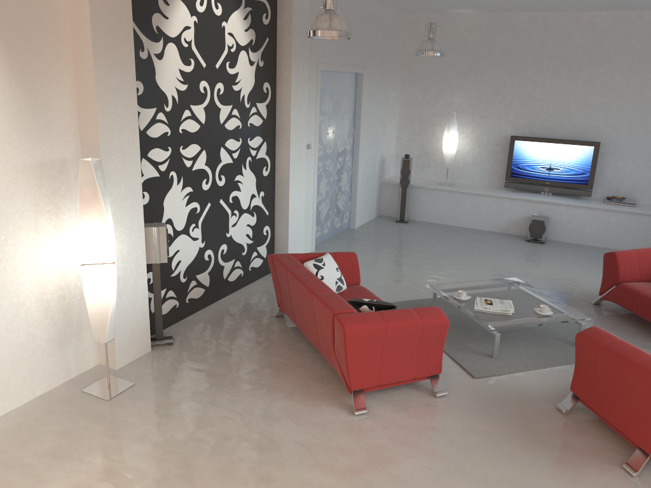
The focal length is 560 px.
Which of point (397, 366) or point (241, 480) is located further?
point (397, 366)

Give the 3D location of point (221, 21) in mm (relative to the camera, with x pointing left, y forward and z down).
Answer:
(1007, 5460, -2158)

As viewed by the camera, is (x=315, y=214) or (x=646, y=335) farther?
(x=315, y=214)

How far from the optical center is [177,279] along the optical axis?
548 centimetres

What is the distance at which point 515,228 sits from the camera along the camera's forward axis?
931 centimetres

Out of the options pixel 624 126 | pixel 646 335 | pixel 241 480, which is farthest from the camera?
pixel 624 126

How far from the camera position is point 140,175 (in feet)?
14.9

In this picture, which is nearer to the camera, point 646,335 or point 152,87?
point 152,87

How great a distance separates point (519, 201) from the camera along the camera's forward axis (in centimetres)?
918

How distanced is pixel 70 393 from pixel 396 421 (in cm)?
247

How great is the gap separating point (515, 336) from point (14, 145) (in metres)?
4.60

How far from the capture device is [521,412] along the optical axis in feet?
14.0

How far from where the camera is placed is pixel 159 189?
506 centimetres

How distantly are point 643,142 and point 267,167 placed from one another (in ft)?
19.8

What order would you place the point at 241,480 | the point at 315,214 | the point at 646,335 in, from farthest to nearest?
the point at 315,214 > the point at 646,335 > the point at 241,480

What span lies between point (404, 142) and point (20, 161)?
7617 mm

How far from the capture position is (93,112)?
4083 millimetres

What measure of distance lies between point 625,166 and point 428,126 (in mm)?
3270

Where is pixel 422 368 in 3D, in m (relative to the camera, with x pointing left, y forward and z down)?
(-0.76, 4.43, 0.98)

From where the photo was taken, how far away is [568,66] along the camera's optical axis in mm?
8941

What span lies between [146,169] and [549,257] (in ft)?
19.3

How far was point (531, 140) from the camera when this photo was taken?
363 inches

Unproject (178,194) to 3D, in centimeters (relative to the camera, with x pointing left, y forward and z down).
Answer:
(138, 530, -46)
